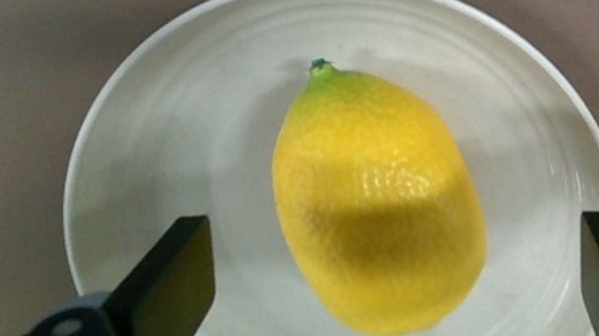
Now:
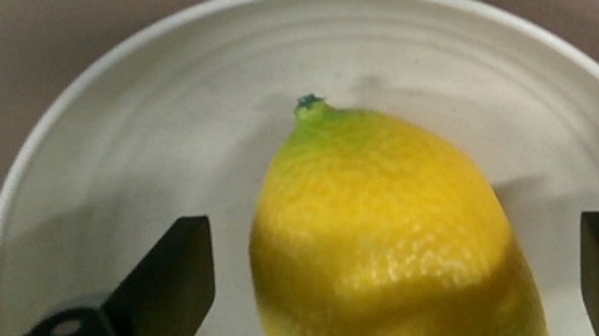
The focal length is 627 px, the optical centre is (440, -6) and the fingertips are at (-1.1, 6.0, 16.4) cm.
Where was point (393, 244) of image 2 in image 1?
[378, 162]
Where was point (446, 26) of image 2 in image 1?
[424, 14]
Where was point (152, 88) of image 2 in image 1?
[199, 49]
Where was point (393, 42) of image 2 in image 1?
[383, 24]
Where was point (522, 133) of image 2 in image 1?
[478, 97]
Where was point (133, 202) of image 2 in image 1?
[176, 138]
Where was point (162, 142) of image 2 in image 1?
[201, 92]
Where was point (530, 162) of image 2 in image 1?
[483, 118]
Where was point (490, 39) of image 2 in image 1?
[457, 25]
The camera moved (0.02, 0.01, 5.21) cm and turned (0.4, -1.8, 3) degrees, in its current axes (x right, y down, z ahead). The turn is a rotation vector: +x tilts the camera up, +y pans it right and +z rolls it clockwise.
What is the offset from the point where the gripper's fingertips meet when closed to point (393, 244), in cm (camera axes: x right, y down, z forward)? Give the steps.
Match in image 1: (378, 162)
Lens distortion: small
With the camera's turn undone = (378, 162) rotated by (-0.4, 1.8, -3) degrees = (407, 169)
Disparity in y = 169 - 244 = -75 px
Pixels from centre = 169 - (-6) = 175 px
Depth = (focal length * move down - pixels from centre * move ahead) / disparity = (627 * 0.01 - 175 * 5.21) / (-75) = (6.27 - 911.75) / (-75) = -905.48 / (-75) = 12.1 cm
Right of the camera = (x - centre x) * depth / focal length = (393 - 440) * 12.1 / 627 = -0.9 cm
Down from the camera = (y - centre y) * depth / focal length = (244 - (-6)) * 12.1 / 627 = 4.8 cm
From the fingertips = (right, down, depth) - fingertips = (-0.9, 4.8, 12.1) - (-1.1, 6.0, 16.4) = (0.2, -1.2, -4.3) cm
If I closed now, would that point be between the fingertips? maybe
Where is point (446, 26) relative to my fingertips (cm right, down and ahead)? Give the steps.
Match in image 1: (424, 14)
Lens distortion: small
With the camera's turn undone = (424, 14) rotated by (-0.4, 1.8, -3) degrees = (445, 19)
Disparity in y = 19 - 26 = -7 px, too small to triangulate
Depth ≈ 15.5 cm
Right of the camera = (x - centre x) * depth / focal length = (446 - 440) * 15.5 / 627 = 0.1 cm
Down from the camera = (y - centre y) * depth / focal length = (26 - (-6)) * 15.5 / 627 = 0.8 cm
From the fingertips = (right, down, depth) - fingertips = (0.1, 0.8, 15.5) - (-1.1, 6.0, 16.4) = (1.2, -5.2, -0.9) cm
If I closed now, would that point be between the fingertips? no
